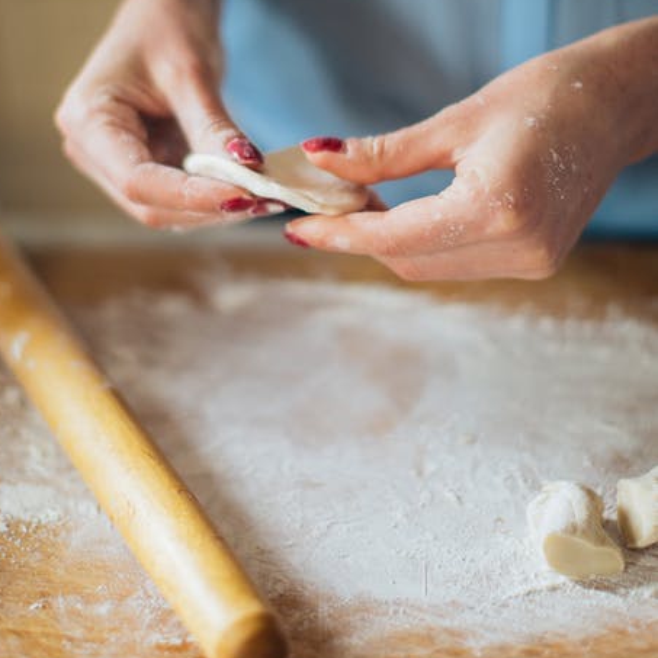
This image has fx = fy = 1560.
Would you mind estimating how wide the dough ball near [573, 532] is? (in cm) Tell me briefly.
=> About 2.8 centimeters across.
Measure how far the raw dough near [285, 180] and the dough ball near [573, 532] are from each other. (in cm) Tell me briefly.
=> Roughly 17.8 centimeters in a straight line.
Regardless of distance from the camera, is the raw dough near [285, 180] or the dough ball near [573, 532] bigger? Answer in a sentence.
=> The raw dough comes out bigger.
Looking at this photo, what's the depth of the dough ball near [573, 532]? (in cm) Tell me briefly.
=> Depth: 58.0 centimeters.
